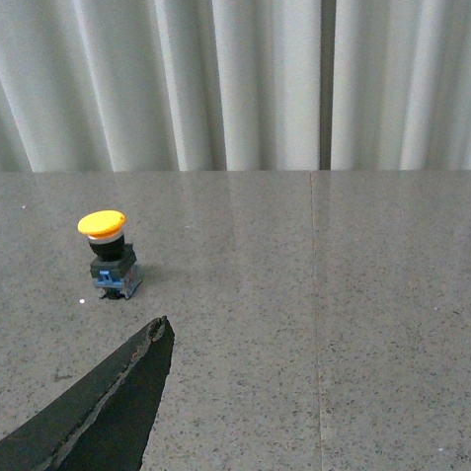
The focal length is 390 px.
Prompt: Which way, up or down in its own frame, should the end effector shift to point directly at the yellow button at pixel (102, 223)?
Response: down

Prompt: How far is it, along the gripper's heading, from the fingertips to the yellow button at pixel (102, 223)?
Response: 218 mm

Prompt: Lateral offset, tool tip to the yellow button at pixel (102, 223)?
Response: left 166 mm

